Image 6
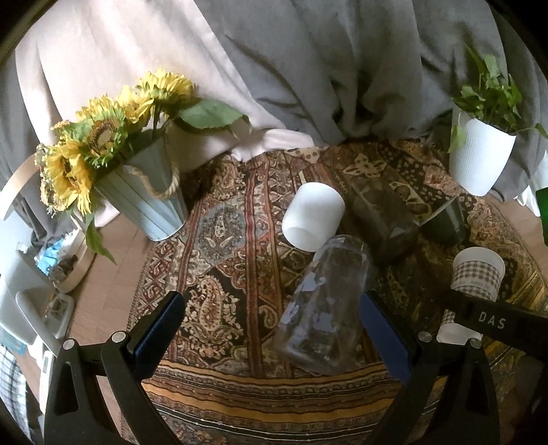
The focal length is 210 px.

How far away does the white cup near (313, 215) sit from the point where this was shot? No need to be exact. 23 cm.
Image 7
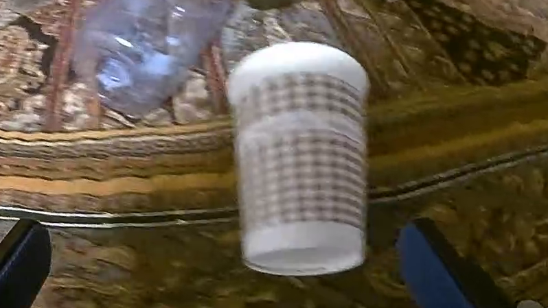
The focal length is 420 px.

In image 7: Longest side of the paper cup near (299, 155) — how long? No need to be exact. 11 cm.
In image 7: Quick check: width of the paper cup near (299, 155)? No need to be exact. 6 cm.
